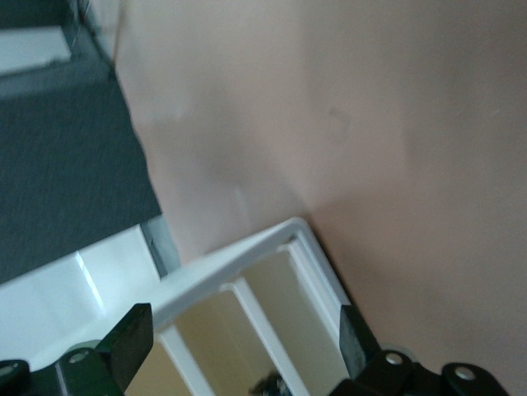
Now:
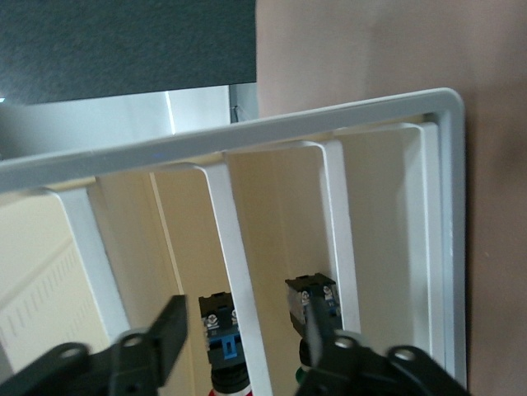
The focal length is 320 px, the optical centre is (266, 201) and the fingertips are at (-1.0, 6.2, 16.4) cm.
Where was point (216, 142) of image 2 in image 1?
[162, 315]
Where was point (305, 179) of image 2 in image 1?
[232, 307]
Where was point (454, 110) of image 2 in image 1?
[302, 228]
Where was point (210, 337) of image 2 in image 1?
out of view
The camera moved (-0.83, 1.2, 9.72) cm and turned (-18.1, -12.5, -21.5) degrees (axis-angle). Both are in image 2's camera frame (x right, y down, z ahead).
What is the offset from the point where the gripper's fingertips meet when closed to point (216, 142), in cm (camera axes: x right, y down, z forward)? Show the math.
Same point in image 1: (162, 315)
Lens distortion: small
Corrected for the turn = (162, 315) rotated by (18.1, 12.5, 21.5) degrees = (224, 180)
Shift in y = 180 − 142 = 38 px
Pixels from centre = 180 − 201 = -21 px
Depth = (focal length × move down − pixels from centre × move ahead) ÷ shift = (320 × 1.2 − (-21) × 9.72) ÷ 38 = (384 − (-204.12)) ÷ 38 = 588.12 ÷ 38 = 15.5 cm
Right of the camera = (x − centre x) × depth ÷ focal length = (216 − 266) × 15.5 ÷ 320 = -2.4 cm
Down from the camera = (y − centre y) × depth ÷ focal length = (142 − 201) × 15.5 ÷ 320 = -2.9 cm
Offset = (right, down, depth) − fingertips = (-2.4, -2.9, 15.5) − (-1.0, 6.2, 16.4) = (-1.4, -9.1, -0.9) cm
Between the fingers? no
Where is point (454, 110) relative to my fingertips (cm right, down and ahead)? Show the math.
Same point in image 1: (302, 228)
Lens distortion: small
Corrected for the turn = (302, 228) rotated by (18.1, 12.5, 21.5) degrees = (382, 152)
Shift in x = 382 − 454 = -72 px
Pixels from centre = 382 − 266 = 116 px
Depth = (focal length × move right − pixels from centre × move ahead) ÷ shift = (320 × (-0.83) − 116 × 9.72) ÷ (-72) = (-265.6 − 1127.52) ÷ (-72) = -1393.12 ÷ (-72) = 19.3 cm
Right of the camera = (x − centre x) × depth ÷ focal length = (454 − 266) × 19.3 ÷ 320 = 11.3 cm
Down from the camera = (y − centre y) × depth ÷ focal length = (110 − 201) × 19.3 ÷ 320 = -5.5 cm
Offset = (right, down, depth) − fingertips = (11.3, -5.5, 19.3) − (-1.0, 6.2, 16.4) = (12.3, -11.7, 2.9) cm
Between the fingers? no
